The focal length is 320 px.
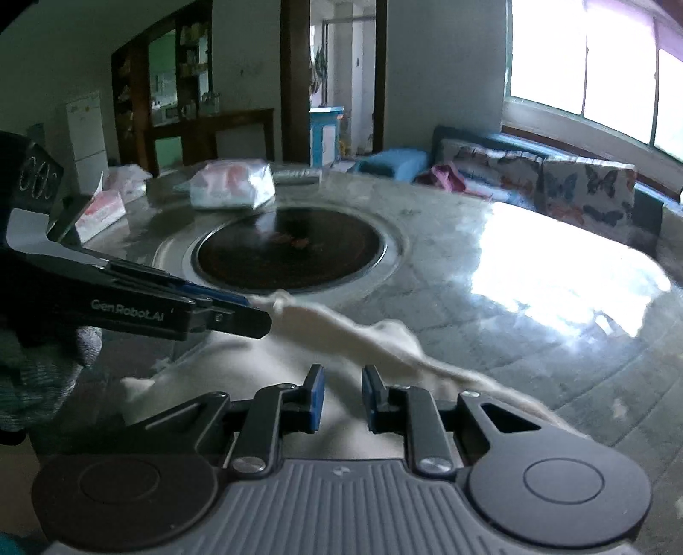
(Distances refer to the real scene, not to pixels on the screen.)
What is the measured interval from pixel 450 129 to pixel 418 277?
1.798 m

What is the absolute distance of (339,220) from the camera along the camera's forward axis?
0.452 m

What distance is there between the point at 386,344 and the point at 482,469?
12.8 cm

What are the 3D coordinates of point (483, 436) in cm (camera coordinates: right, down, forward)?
(3.4, 3.3, 6.5)

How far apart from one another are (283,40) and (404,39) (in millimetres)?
989

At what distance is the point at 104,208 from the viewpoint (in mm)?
435

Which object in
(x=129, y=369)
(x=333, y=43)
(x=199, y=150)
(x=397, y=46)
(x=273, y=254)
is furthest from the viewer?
(x=333, y=43)

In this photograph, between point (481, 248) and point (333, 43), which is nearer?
point (481, 248)

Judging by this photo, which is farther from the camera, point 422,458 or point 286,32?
point 286,32

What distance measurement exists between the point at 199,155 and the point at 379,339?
10.219 ft

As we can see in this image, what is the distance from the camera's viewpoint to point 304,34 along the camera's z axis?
191.3cm

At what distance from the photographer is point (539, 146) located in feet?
5.176

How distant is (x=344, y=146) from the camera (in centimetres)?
410.8

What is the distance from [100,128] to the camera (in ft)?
9.585

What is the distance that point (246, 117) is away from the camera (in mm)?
2145

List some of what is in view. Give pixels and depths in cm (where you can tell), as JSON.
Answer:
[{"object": "plastic tissue pack", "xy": [233, 184], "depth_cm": 45.2}, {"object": "cream garment", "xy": [342, 329], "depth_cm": 20.1}, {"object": "black round hotplate", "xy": [290, 252], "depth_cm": 37.3}, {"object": "tissue box", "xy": [100, 211], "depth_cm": 42.8}, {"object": "knit sleeve", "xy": [34, 376]}, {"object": "round marble table", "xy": [470, 299], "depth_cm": 29.0}]

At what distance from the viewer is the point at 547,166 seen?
1.402 meters

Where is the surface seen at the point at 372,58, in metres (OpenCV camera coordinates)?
(0.421, -3.295, 3.491)
